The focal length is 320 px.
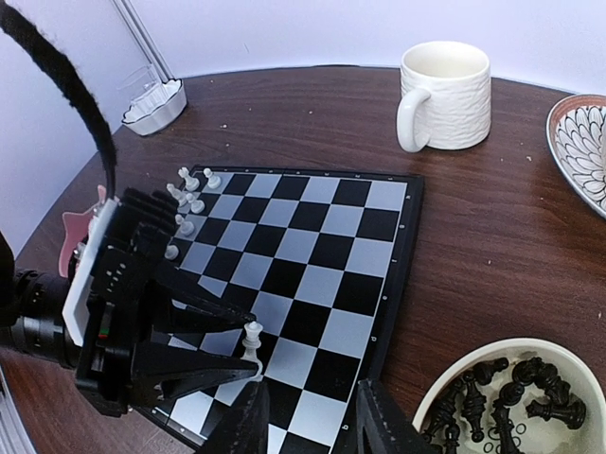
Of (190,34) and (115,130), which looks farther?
(115,130)

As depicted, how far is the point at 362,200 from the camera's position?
282 mm

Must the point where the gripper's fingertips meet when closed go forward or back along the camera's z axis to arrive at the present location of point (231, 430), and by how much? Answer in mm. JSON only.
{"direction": "back", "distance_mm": 28}

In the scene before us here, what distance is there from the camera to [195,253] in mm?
302

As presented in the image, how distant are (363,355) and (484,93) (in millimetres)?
258

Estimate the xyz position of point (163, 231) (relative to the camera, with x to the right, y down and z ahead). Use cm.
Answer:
(-5.4, 0.3, 11.3)

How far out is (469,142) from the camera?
294 mm

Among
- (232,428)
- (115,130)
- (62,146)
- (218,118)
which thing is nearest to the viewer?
(232,428)

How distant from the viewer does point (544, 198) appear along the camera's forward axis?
244 mm

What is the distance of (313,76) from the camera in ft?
1.603

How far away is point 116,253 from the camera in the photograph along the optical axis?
100 mm

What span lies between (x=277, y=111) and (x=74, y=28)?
1.862 ft

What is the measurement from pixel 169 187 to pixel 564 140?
1.414 feet

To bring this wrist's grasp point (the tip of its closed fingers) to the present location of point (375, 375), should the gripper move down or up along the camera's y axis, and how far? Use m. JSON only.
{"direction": "down", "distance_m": 0.044}

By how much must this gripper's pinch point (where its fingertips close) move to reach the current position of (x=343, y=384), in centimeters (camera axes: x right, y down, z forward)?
(2.2, 5.1, 10.2)

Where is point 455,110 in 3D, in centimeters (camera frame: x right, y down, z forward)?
(13.9, -10.8, 26.8)

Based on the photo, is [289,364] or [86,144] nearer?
[289,364]

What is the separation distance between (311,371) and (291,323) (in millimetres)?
41

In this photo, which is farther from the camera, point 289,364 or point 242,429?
point 289,364

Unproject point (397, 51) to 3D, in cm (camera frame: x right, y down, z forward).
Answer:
(14.2, -27.4, 44.6)

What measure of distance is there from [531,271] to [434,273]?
83 mm

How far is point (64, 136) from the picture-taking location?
1.815ft

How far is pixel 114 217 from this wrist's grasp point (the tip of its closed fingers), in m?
0.091

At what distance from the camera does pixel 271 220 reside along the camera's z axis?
29.8 cm

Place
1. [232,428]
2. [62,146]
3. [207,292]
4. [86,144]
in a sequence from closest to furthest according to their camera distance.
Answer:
[232,428] < [207,292] < [62,146] < [86,144]

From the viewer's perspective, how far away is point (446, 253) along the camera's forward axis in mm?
245

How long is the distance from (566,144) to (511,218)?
11.5 centimetres
